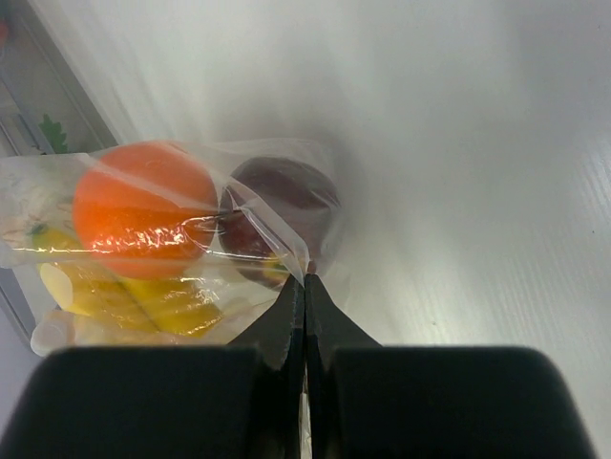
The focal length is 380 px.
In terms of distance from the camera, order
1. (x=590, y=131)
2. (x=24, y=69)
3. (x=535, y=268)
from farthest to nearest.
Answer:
1. (x=24, y=69)
2. (x=535, y=268)
3. (x=590, y=131)

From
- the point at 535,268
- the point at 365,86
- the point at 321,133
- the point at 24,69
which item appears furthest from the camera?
the point at 24,69

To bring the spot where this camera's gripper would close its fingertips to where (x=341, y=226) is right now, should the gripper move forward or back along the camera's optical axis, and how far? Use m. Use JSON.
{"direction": "forward", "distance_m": 0.123}

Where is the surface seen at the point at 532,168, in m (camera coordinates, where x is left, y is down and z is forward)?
(-0.120, -0.035, 0.200)

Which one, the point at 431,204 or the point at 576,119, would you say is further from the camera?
the point at 431,204

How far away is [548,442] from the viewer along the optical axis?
0.029 m

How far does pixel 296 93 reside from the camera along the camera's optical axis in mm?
268

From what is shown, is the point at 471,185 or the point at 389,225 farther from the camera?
the point at 389,225

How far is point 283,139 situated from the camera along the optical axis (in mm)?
283

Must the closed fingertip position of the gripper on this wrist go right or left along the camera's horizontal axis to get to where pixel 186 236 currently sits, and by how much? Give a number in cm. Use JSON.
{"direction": "left", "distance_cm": 5.2}

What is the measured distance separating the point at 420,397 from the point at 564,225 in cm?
21.2

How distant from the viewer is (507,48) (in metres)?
0.193

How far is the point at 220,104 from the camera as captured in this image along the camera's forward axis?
310 mm

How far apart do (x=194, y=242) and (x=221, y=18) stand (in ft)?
0.691

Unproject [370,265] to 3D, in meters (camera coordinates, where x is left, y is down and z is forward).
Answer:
(-0.044, 0.023, 0.269)

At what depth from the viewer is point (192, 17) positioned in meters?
0.302

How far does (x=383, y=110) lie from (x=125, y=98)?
0.912 feet

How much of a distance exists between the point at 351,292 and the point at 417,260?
60 millimetres

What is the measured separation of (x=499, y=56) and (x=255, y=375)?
0.219m

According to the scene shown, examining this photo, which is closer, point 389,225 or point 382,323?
point 389,225

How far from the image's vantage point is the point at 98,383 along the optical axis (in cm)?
3.2

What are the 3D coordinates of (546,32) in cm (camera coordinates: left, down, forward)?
(-11.7, -9.9, 18.2)

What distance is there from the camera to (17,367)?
68.5cm

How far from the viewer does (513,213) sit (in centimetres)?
21.1

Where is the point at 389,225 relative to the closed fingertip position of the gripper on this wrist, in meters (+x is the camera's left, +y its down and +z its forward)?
(-0.056, -0.025, 0.104)

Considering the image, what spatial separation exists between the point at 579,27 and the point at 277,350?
0.207m

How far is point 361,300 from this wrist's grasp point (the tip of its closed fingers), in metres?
0.142
